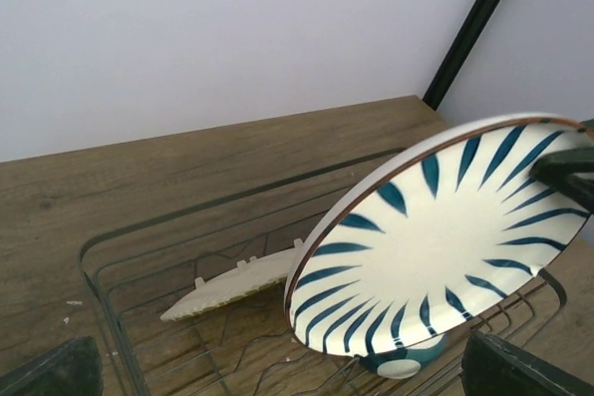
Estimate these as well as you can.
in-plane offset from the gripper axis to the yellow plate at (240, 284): Left: 1.2 inches, then down: 3.9 inches.
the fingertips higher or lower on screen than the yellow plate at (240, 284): Lower.
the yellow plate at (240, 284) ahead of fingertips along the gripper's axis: 6.8 inches.
